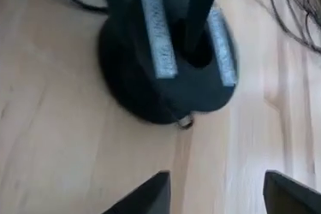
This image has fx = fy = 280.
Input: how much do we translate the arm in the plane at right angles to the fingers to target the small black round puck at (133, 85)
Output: 1.6 inches left / 1.2 inches up
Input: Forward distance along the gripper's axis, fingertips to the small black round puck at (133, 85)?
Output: Around 1.7 inches
